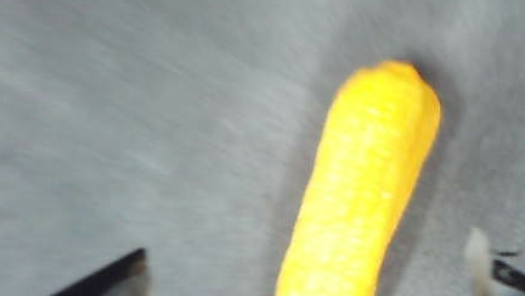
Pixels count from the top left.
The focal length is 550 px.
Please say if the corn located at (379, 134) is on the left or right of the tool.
right

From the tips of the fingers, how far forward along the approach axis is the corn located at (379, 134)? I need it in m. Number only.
0.076

